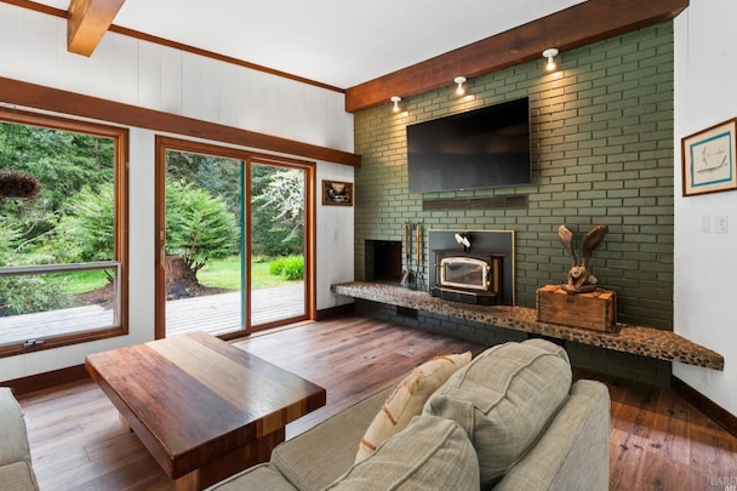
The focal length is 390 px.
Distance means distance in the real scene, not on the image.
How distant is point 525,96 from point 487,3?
35.8 inches

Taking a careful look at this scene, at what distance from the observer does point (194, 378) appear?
202 centimetres

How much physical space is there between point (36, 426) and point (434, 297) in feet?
10.7

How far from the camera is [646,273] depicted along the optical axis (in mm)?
3016

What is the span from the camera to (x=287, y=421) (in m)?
1.75

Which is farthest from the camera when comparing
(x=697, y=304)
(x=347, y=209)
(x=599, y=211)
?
(x=347, y=209)

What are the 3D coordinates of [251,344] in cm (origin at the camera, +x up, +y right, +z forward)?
(-99, -117, 388)

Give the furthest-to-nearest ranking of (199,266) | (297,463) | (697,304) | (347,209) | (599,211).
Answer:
(347,209) > (199,266) > (599,211) > (697,304) > (297,463)

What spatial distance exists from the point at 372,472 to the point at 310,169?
14.2ft

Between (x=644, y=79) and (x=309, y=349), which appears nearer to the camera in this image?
(x=644, y=79)

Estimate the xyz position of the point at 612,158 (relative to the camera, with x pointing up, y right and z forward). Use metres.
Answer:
(0.71, 1.97, 3.16)

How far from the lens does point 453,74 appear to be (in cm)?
397

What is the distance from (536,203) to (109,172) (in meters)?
3.80

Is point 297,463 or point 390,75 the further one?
point 390,75

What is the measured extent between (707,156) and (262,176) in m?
3.87

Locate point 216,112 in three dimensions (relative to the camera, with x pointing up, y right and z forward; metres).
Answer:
(1.35, -1.54, 3.91)

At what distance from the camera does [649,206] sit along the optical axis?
2991 mm

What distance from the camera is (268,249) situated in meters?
4.47

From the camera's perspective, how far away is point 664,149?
2915 mm

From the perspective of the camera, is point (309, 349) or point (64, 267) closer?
point (64, 267)

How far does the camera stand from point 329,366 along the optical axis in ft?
11.0

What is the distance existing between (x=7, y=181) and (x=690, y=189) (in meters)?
4.76

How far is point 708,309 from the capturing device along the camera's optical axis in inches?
98.1
